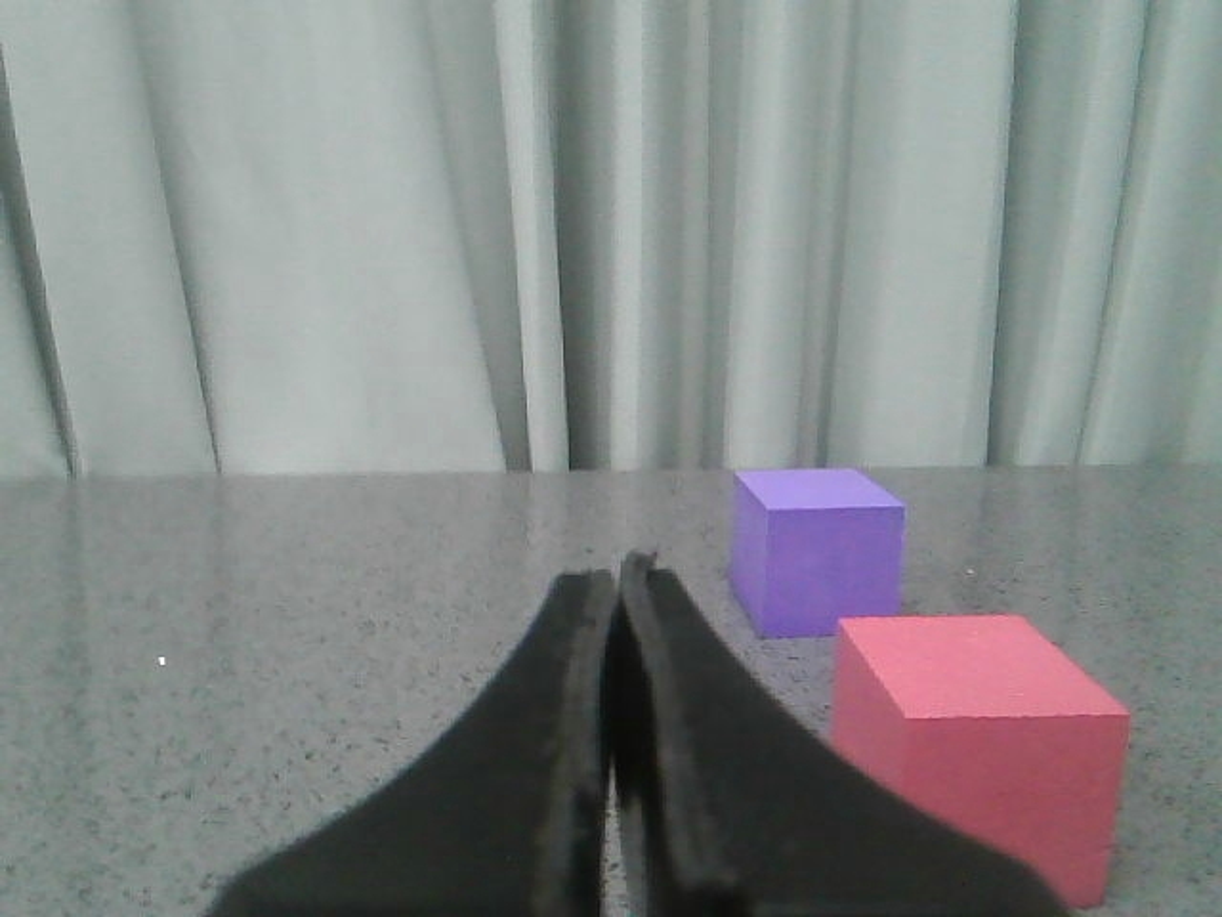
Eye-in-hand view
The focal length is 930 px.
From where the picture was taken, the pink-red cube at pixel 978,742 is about 24.1 centimeters away.
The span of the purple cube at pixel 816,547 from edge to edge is 8.1 centimeters.
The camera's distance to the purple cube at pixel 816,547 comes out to 40.2 centimeters.
